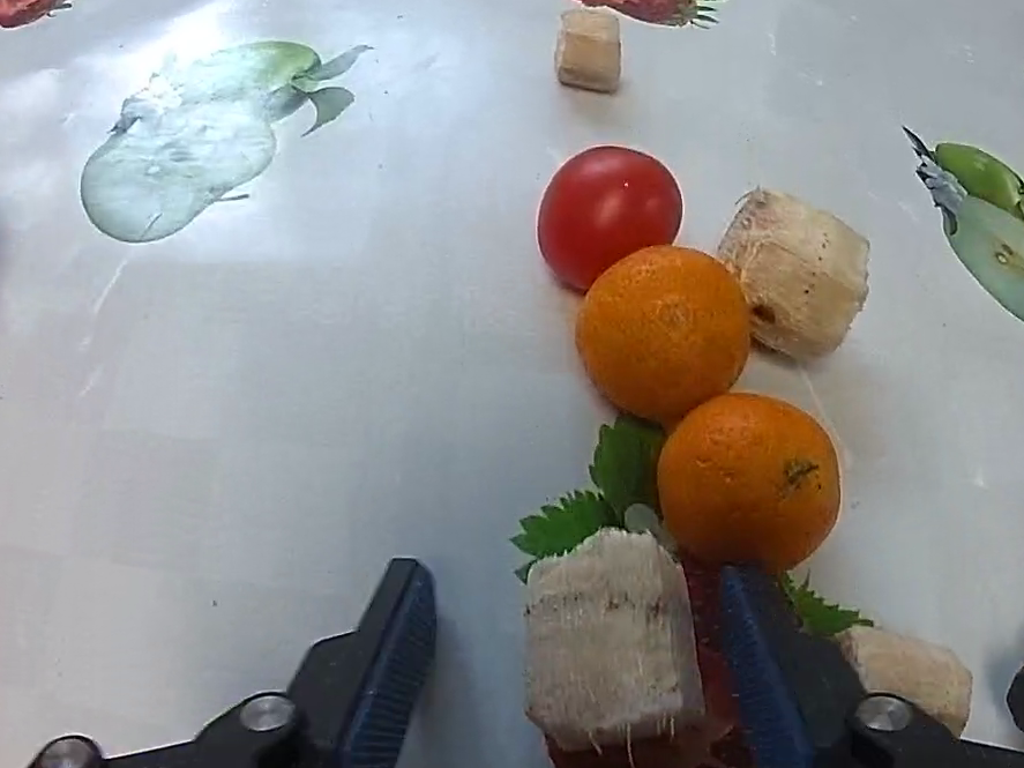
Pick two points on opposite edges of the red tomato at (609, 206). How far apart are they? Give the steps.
Actual size ≈ 3.4 cm
Edge pixels: (538, 247), (671, 172)
Size in the image = sqrt((671 - 538)^2 + (247 - 172)^2) = 153 px
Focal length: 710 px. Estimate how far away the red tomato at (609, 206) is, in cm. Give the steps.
Distance from the camera = focal length * actual size / size in the image = 710 * 3.4 / 153 = 15.8 cm
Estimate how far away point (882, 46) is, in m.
0.272
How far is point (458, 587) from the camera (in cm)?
12.8
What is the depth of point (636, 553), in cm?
10.8
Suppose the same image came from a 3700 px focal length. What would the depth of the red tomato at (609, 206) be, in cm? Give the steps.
Distance from the camera = focal length * actual size / size in the image = 3700 * 3.4 / 153 = 82.2 cm
